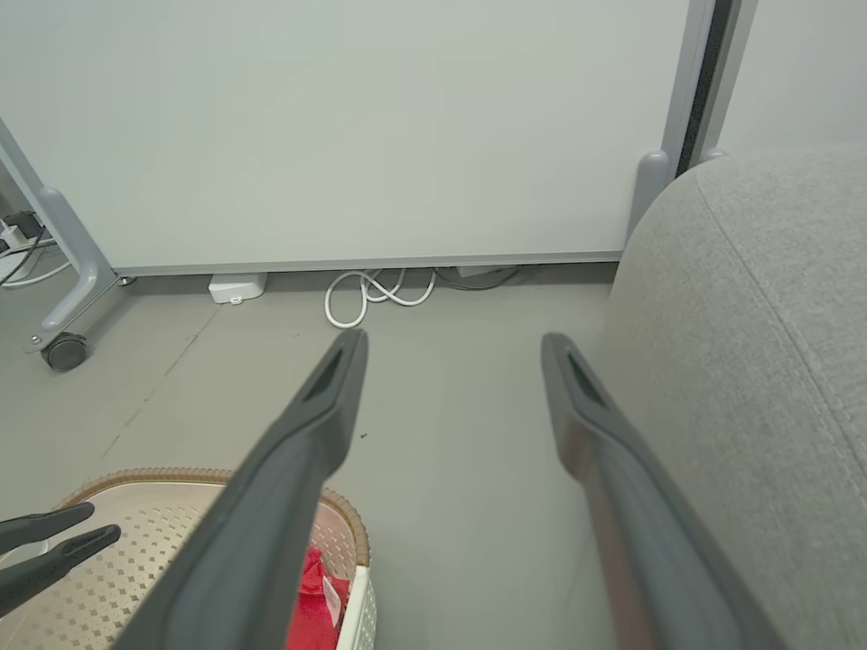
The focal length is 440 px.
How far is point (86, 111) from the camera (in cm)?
60.6
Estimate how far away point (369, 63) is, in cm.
54.4
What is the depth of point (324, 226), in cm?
70.8
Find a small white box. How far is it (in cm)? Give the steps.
Position in the image: (238, 288)
Edges: (209, 289), (264, 287)
Size in pixels = sqrt((264 - 209)^2 + (289 - 287)^2) = 55 px
True size: about 9.7 cm
Distance = focal length * true size / size in pixels = 440 * 9.7 / 55 = 77.6 cm
